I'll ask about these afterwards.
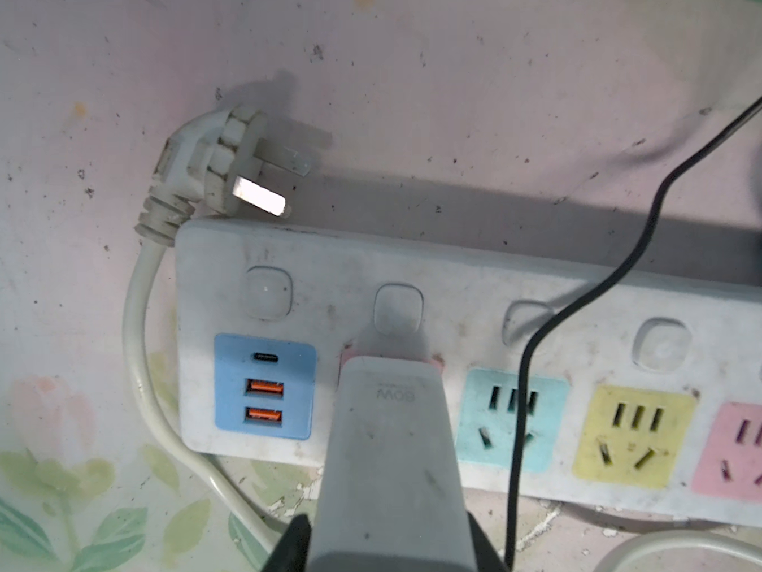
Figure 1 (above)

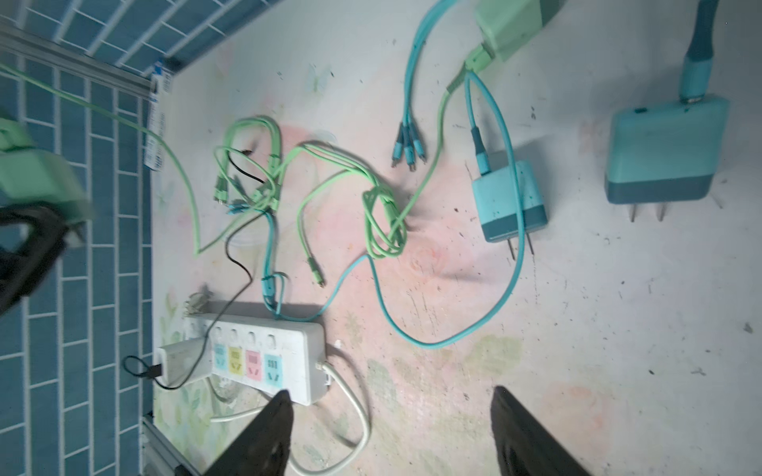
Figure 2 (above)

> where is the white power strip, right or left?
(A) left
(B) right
(A) left
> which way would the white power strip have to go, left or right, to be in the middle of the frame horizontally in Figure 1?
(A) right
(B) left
(B) left
